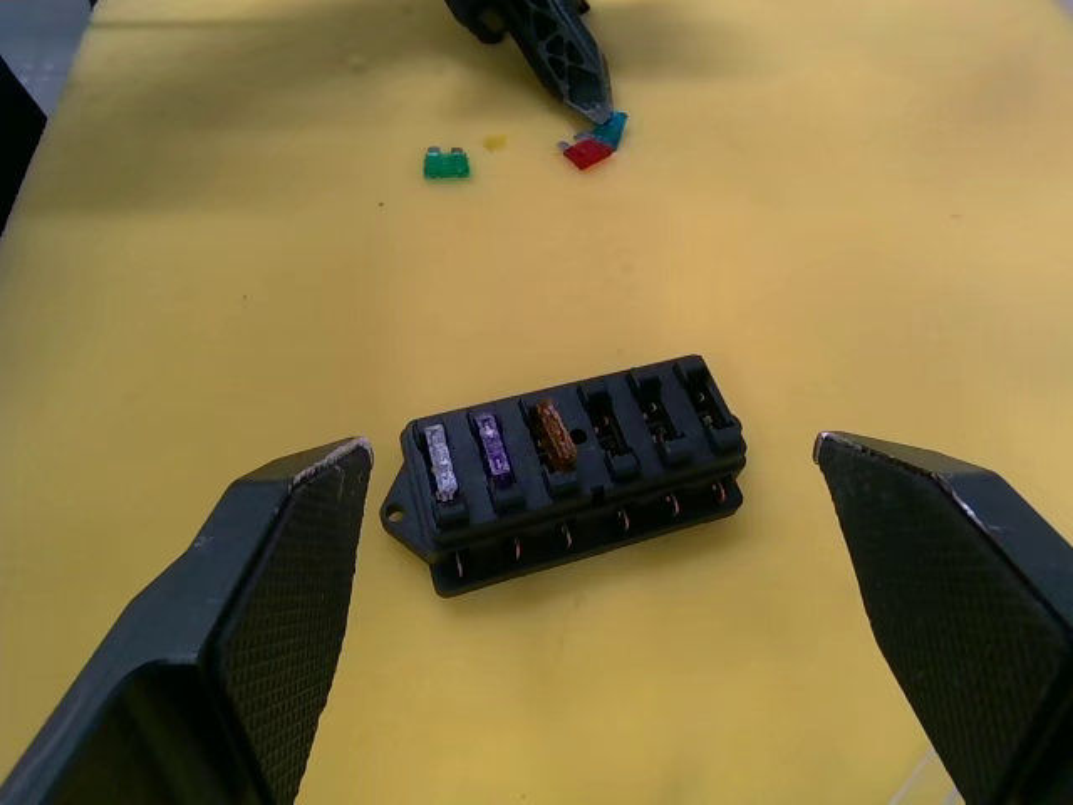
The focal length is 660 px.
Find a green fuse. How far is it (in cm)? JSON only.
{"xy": [445, 163], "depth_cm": 26.3}
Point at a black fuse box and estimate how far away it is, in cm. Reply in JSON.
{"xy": [570, 472], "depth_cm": 16.7}
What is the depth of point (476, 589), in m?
0.180
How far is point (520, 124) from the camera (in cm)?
28.5
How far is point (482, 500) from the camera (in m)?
0.166
